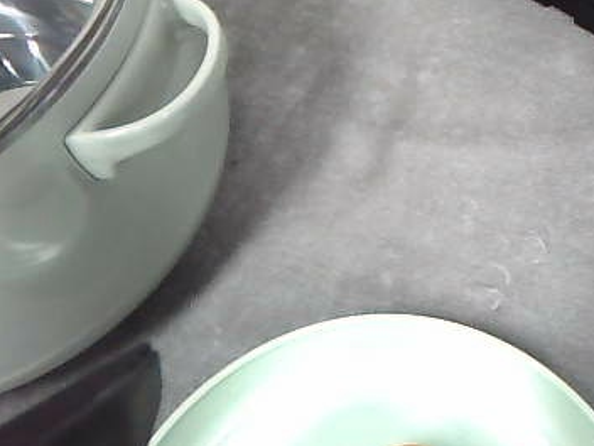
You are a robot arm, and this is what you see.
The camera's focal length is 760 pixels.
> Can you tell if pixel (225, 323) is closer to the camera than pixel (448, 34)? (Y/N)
Y
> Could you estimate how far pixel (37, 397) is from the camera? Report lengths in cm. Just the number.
35.6
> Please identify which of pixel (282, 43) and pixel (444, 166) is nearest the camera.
pixel (444, 166)
